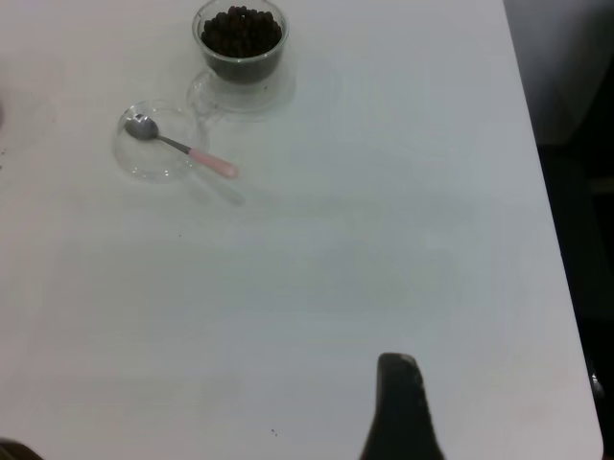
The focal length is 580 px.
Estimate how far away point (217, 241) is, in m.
0.504
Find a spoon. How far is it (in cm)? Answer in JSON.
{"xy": [139, 126], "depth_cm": 55.3}
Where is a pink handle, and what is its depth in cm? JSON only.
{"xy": [226, 170], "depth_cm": 53.8}
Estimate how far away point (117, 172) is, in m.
0.533
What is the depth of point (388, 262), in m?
0.502
